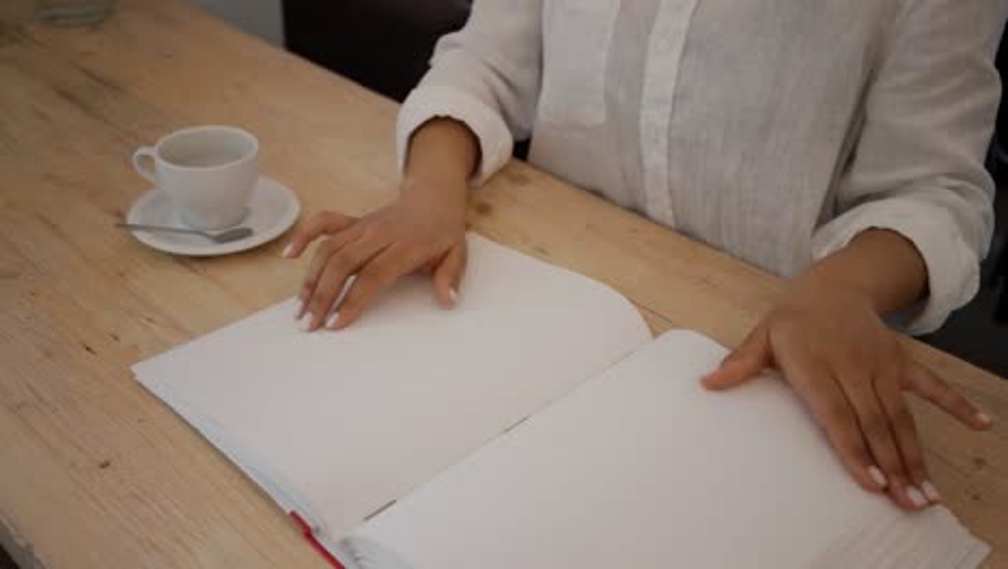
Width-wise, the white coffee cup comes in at nine centimetres.
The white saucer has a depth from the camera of one hundred twenty-five centimetres.
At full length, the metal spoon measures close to eleven centimetres.
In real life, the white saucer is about fifteen centimetres long.
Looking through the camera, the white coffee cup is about one hundred eighteen centimetres away.
